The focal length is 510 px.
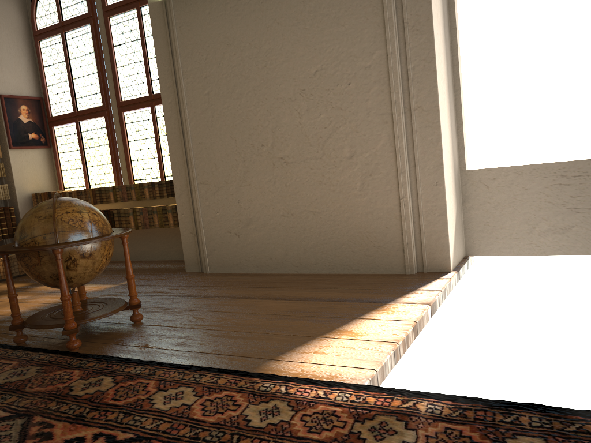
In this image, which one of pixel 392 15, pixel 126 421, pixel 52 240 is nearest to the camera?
pixel 126 421

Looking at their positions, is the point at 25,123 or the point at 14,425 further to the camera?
the point at 25,123

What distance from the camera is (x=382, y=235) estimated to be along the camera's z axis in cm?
625

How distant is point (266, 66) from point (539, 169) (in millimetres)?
3642

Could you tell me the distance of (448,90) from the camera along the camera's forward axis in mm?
6239

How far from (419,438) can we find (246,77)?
5.37 meters

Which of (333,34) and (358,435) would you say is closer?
(358,435)

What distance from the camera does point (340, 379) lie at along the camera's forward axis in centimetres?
341

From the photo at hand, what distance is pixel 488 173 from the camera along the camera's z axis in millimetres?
6509

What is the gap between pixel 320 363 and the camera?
3.72 metres

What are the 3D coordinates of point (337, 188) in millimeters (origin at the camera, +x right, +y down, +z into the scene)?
(533, -546, 6432)

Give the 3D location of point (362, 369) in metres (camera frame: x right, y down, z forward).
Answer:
(0.46, 0.95, 3.54)

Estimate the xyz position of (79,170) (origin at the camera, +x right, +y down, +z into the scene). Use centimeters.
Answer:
(-422, -120, 999)

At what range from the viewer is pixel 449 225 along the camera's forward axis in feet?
19.7

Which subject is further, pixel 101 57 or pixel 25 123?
pixel 25 123

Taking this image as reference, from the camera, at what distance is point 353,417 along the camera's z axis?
2841mm

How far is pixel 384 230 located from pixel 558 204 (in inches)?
83.8

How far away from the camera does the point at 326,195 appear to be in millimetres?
6523

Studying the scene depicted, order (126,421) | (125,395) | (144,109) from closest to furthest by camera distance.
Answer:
(126,421)
(125,395)
(144,109)

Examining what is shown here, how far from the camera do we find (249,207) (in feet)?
23.3

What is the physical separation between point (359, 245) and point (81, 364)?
3.51 meters

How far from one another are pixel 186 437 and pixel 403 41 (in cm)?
484

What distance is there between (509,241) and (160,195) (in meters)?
5.27
